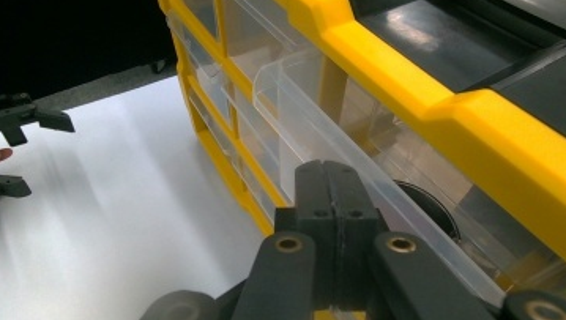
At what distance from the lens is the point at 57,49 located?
4.165 ft

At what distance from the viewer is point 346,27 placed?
13.0cm

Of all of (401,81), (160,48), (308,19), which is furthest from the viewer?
(160,48)

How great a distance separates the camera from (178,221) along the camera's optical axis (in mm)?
420

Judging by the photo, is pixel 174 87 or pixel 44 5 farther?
pixel 44 5

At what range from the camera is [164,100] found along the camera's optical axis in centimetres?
55.5

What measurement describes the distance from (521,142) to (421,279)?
4.9 cm

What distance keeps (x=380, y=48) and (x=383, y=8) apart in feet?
0.09

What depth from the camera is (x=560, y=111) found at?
90 mm

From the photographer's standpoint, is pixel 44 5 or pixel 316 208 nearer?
pixel 316 208

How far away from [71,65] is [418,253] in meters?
1.57

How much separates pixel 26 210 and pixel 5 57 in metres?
1.07

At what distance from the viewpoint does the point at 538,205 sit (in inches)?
3.15

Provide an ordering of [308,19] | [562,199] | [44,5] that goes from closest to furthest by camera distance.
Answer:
[562,199] → [308,19] → [44,5]

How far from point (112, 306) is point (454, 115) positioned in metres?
0.38

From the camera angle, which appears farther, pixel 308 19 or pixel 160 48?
pixel 160 48

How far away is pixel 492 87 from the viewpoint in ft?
0.32

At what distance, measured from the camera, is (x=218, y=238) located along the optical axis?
406 mm

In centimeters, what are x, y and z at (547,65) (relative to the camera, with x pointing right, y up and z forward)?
(8.2, 2.9, 10.4)

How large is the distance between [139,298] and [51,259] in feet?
0.38

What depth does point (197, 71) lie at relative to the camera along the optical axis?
38.2 centimetres

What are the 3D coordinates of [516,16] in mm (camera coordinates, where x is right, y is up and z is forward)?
(89, 55, 128)

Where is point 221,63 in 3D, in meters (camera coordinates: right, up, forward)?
(-0.049, 0.077, 0.277)
